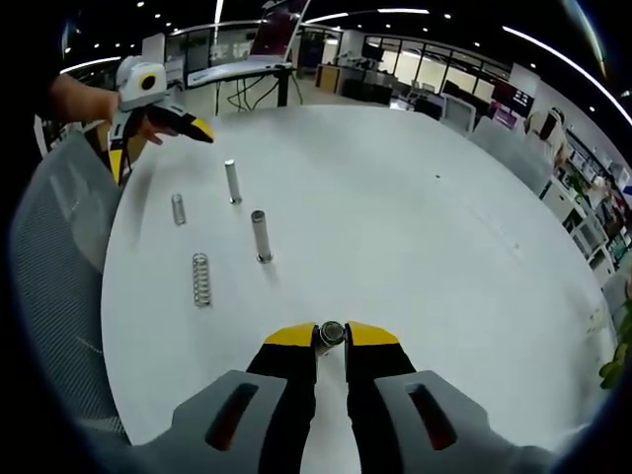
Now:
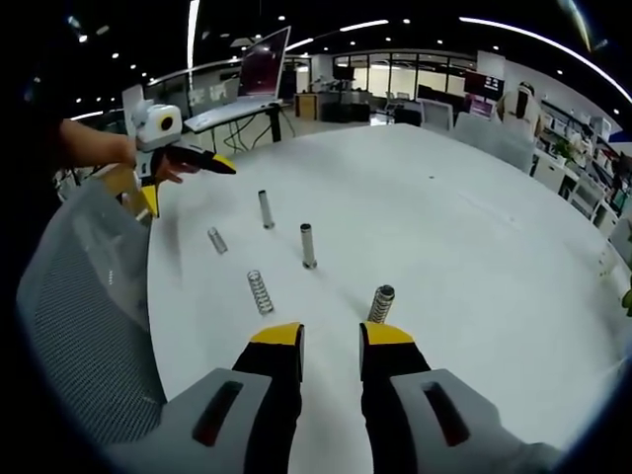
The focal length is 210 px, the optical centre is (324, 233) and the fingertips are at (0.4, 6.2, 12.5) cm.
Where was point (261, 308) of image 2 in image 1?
[198, 299]
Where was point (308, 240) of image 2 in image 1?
[261, 231]
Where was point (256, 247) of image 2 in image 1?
[215, 224]
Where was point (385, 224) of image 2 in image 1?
[369, 223]
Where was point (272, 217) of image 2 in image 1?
[239, 192]
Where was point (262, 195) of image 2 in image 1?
[230, 168]
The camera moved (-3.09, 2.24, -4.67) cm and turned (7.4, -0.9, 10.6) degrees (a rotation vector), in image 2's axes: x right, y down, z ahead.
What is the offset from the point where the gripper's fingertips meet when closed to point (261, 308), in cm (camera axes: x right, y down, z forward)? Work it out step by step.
Same point in image 1: (198, 299)
Lens distortion: too large to triangulate
Estimated depth ≈ 19.7 cm
Right of the camera ≈ -6.4 cm
Down from the camera ≈ 7.7 cm
From the fingertips = (right, down, depth) - fingertips = (-6.4, 7.7, 19.7) - (0.4, 6.2, 12.5) = (-6.8, 1.5, 7.2) cm
Is that point where the fingertips would close? no
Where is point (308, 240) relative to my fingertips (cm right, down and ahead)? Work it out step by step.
Same point in image 1: (261, 231)
Lens distortion: small
Without the rotation = (261, 231) rotated by (-7.4, 0.9, -10.6) degrees = (267, 269)
Shift in x = 267 - 308 = -41 px
Pixels from centre = 267 - 324 = -57 px
Depth = (focal length * move right - pixels from centre * move ahead) / shift = (210 * (-3.09) - (-57) * (-4.67)) / (-41) = (-648.9 - 266.19) / (-41) = -915.09 / (-41) = 22.3 cm
Right of the camera = (x - centre x) * depth / focal length = (308 - 324) * 22.3 / 210 = -1.7 cm
Down from the camera = (y - centre y) * depth / focal length = (240 - 233) * 22.3 / 210 = 0.7 cm
From the fingertips = (right, down, depth) - fingertips = (-1.7, 0.7, 22.3) - (0.4, 6.2, 12.5) = (-2.1, -5.5, 9.8) cm
Is that point where the fingertips would close? no
